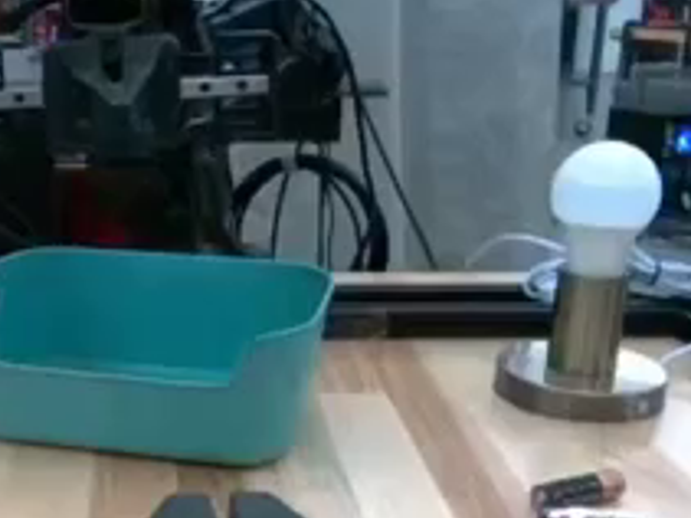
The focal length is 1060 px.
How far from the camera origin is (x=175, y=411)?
0.54 m

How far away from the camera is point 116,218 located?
74.5 centimetres

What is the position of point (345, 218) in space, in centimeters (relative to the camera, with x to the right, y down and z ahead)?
(-0.8, -6.0, 166.3)

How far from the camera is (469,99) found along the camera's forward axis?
2.59 m

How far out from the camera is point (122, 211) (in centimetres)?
74.0

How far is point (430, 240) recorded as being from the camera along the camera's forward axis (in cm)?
265.5

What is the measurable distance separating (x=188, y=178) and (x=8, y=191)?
17.07 inches

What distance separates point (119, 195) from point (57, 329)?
11.6 centimetres

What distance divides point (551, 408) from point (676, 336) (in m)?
0.20

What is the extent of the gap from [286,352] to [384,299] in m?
0.30

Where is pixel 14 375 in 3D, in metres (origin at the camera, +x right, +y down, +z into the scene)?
(-0.175, 0.061, 0.541)

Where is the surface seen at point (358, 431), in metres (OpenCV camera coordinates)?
(0.005, 0.098, 0.613)

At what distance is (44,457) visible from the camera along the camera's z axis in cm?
54.6

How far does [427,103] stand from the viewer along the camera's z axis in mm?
2556

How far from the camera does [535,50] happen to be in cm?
260.1

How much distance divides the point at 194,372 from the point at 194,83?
0.603 feet

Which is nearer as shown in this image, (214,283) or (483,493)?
(483,493)

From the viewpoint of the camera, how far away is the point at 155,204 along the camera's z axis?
730 mm

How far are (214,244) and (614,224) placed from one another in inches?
10.48
